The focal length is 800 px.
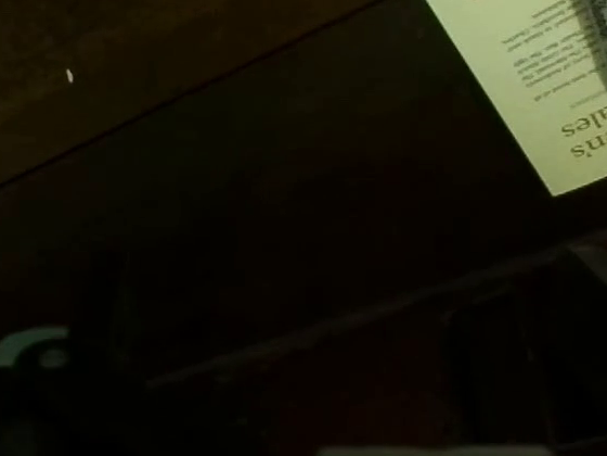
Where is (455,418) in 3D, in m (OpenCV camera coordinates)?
(0.097, 0.124, 0.547)

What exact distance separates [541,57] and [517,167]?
100 millimetres

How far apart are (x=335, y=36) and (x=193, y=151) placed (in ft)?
0.396

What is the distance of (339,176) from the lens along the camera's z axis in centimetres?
52.4

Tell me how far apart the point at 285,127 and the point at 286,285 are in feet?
0.467

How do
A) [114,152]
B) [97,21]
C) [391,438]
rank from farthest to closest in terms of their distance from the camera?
[391,438], [114,152], [97,21]

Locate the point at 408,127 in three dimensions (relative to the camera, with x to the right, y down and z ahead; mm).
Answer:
(63, -62, 498)

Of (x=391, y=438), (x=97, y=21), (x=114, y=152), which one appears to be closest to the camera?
(x=97, y=21)

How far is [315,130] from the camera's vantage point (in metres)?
0.499

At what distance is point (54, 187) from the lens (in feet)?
1.742

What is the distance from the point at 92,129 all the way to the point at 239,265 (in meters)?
0.151

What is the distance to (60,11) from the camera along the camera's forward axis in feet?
1.455

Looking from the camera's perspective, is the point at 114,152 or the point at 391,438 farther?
the point at 391,438

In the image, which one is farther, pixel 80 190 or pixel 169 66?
pixel 80 190

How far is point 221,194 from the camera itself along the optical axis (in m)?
0.535

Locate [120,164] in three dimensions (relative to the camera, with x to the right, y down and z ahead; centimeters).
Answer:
(-12.1, -4.2, 51.6)

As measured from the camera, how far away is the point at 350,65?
467mm

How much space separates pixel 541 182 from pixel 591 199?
35 millimetres

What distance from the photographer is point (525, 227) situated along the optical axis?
554mm

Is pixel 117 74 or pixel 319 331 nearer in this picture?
pixel 117 74

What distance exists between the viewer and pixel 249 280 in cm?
59.1

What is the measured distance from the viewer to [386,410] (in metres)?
0.579

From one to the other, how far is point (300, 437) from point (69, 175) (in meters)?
0.255
